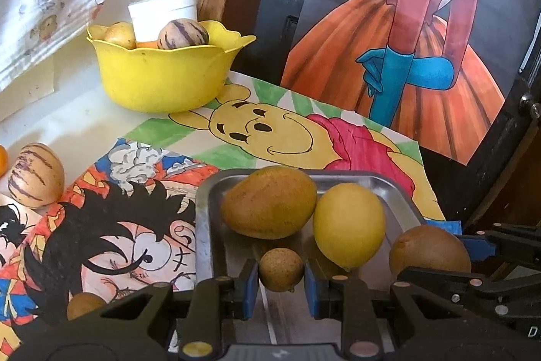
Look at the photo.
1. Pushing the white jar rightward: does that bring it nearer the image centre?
yes
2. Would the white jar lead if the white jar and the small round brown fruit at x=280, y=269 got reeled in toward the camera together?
no
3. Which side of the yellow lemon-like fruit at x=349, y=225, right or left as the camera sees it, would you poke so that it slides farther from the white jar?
left
